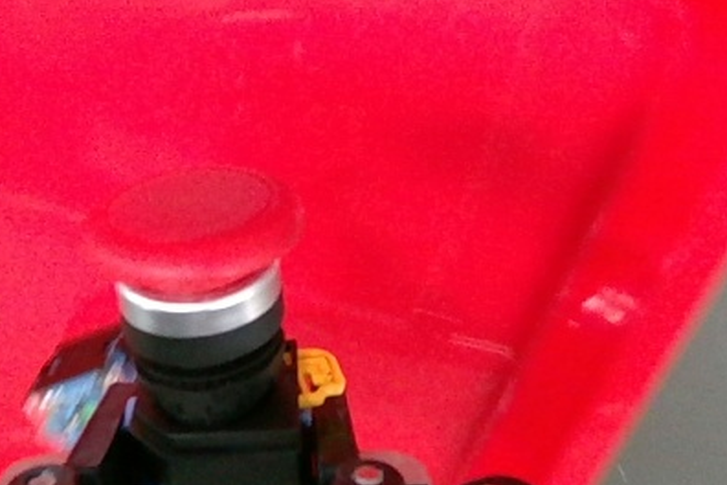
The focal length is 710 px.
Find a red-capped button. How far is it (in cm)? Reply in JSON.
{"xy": [186, 232], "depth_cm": 12.6}
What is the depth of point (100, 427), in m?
0.14
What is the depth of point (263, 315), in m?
0.13
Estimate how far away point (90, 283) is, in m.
0.23
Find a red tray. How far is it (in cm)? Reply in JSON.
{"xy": [533, 65], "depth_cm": 19.9}
